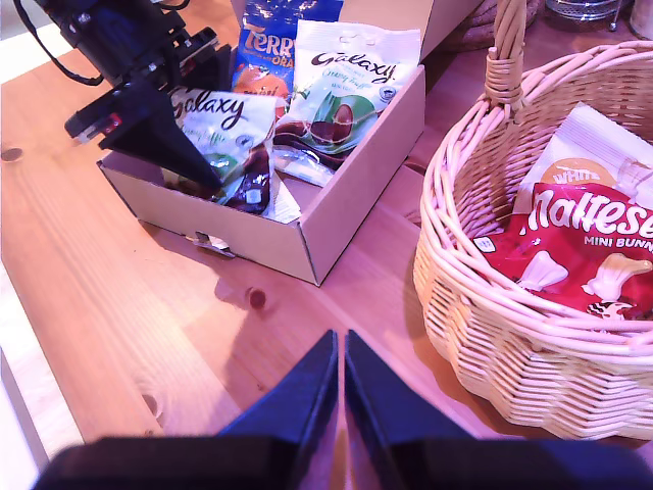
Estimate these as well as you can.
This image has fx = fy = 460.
### Taking depth into account, what's the distance between the wooden table at <123, 296> and the surface at <109, 394>? Reply in plain English.
From the wooden table at <123, 296> to the surface at <109, 394> it is 0.082 metres.

### How far does the camera sit from the surface at <109, 394>? Reply in plain English.
Measured from the camera, the surface at <109, 394> is 0.313 metres away.

### What's the camera's distance to the cardboard box at <337, 218>? Reply in plain English.
The distance between the lens and the cardboard box at <337, 218> is 0.329 metres.

### Check whether the distance from the camera to the wooden table at <123, 296> is below 0.2 metres. True or false?
False.

### Say whether the surface at <458, 62> sits closer to the lens than the surface at <432, 400> does. True or false?
False.

### From the camera's point of view, is the surface at <65, 297> or the surface at <146, 72> farther away? Reply in plain English.
Between the surface at <146, 72> and the surface at <65, 297>, the object deeper in the scene is the surface at <65, 297>.

